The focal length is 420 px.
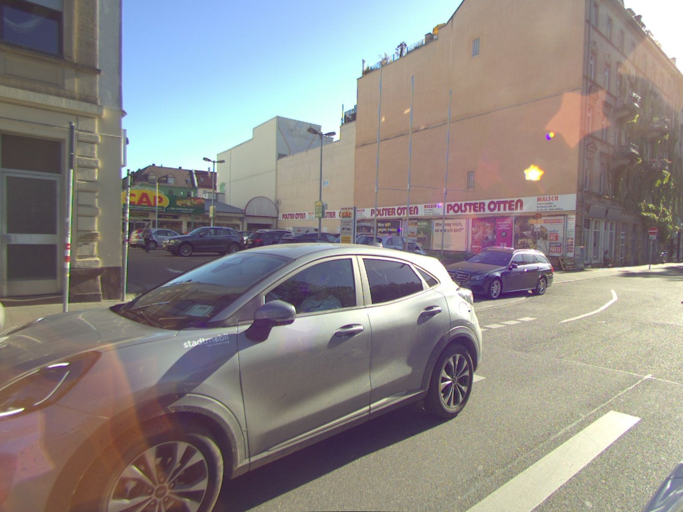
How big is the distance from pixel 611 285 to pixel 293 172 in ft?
157

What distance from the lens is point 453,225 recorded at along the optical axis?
1359 inches

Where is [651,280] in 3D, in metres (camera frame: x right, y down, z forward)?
(13.83, 1.07, 18.52)

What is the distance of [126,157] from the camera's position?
9.78 m

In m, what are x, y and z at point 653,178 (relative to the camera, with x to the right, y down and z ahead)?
(27.11, -6.45, 35.94)

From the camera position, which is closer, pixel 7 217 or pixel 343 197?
pixel 7 217

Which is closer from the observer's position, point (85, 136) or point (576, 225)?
point (85, 136)

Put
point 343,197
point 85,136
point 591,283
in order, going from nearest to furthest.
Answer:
1. point 85,136
2. point 591,283
3. point 343,197

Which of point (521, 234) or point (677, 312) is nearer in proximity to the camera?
point (677, 312)

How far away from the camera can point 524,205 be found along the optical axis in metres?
29.2

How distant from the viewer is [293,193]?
59330 mm

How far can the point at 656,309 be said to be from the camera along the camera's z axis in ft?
33.2

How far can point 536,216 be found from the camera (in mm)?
28351

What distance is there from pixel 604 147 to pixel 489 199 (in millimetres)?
8053

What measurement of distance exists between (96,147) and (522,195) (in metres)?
27.5

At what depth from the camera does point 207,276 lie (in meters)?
3.70

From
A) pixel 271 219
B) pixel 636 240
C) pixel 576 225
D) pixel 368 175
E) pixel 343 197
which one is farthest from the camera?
pixel 271 219

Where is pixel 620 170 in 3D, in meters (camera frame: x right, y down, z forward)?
(20.61, -6.12, 30.66)

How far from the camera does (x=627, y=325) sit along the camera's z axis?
8061 mm

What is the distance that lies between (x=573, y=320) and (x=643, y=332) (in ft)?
4.71

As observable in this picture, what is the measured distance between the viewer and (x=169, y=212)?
5404 cm

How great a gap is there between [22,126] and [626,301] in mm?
15301

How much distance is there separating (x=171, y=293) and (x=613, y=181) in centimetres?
3382
